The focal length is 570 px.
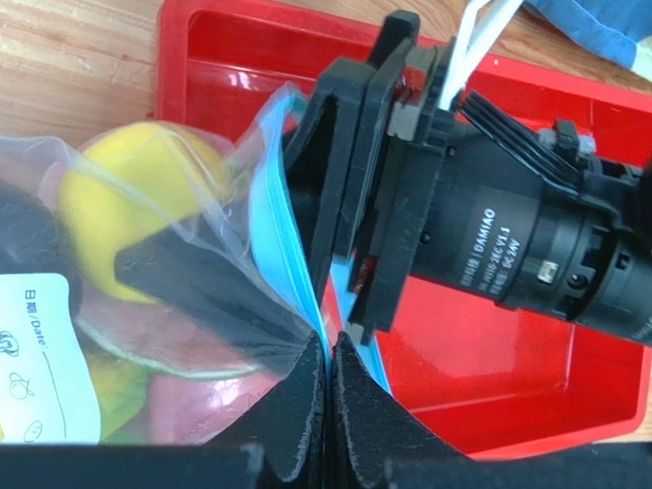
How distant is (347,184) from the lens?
152 mm

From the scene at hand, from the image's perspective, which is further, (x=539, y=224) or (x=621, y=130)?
(x=621, y=130)

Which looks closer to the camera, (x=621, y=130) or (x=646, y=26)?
(x=646, y=26)

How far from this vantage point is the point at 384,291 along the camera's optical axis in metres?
0.181

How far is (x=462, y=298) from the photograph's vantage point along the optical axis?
48.4cm

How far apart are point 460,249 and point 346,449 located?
0.361 ft

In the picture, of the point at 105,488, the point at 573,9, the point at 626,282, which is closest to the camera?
the point at 105,488

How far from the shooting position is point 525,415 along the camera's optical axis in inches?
19.10

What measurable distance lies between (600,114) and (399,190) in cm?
38.9

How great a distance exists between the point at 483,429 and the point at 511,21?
34.4 centimetres

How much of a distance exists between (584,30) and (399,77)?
1.239ft

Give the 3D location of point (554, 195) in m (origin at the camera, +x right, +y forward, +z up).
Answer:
(0.070, 0.171, 0.015)

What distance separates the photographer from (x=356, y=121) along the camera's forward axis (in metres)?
0.143

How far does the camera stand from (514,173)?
17.3cm

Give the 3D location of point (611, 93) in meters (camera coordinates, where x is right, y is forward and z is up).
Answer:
(0.222, 0.440, 0.117)

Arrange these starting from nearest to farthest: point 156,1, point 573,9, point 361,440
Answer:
point 361,440
point 156,1
point 573,9

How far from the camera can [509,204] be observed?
0.559ft

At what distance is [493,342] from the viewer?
1.657 feet

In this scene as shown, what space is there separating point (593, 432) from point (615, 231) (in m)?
0.370

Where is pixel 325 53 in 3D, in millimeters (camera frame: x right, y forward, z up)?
(0, 350, 116)

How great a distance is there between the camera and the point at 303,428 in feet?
0.274

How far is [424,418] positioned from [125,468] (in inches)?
17.99
